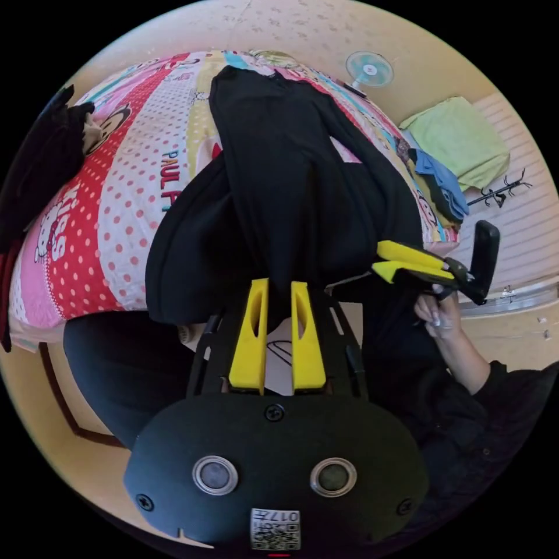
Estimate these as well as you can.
- Say the depth of point [221, 370]. Round it. Reply in plain English.
- Roughly 6 centimeters.
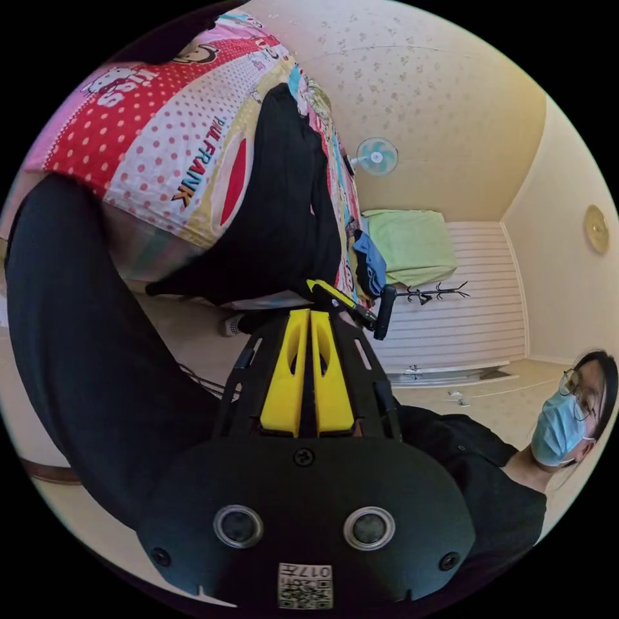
- Say the depth of point [446, 331]. Round it. Reply in plain English.
- Roughly 196 centimeters.
